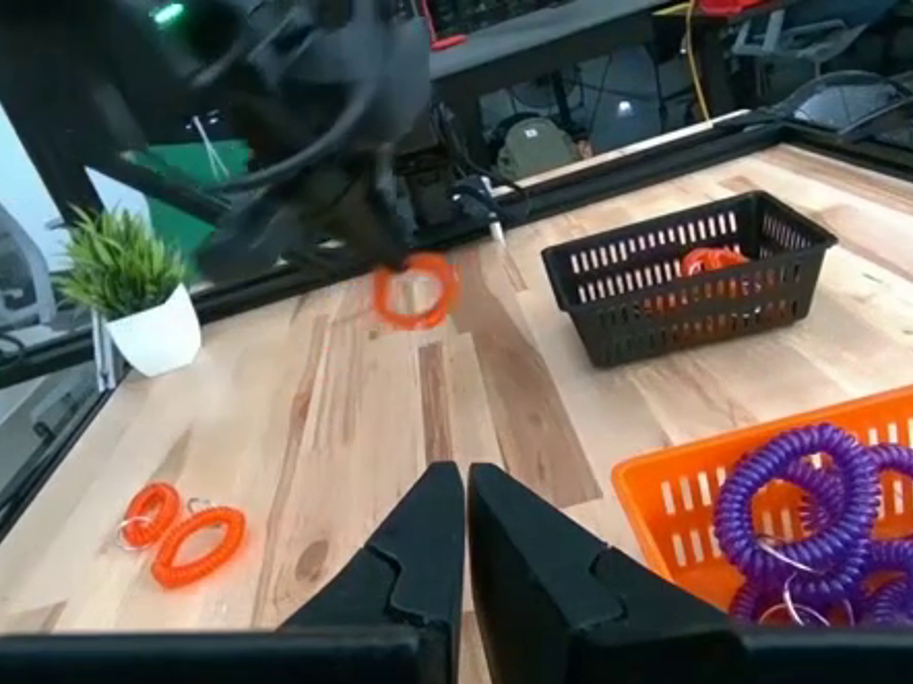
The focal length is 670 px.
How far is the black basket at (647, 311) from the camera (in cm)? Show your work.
Actual span ≈ 14.9 cm
Edges: (568, 311), (835, 241)
Span in pixels = √((835 − 568)² + (311 − 241)²) = 276 px
Distance = focal length × actual span ÷ span in pixels = 670 × 14.9 ÷ 276 = 36.2 cm
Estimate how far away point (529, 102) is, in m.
2.949
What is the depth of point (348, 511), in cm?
38.5
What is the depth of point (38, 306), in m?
3.047
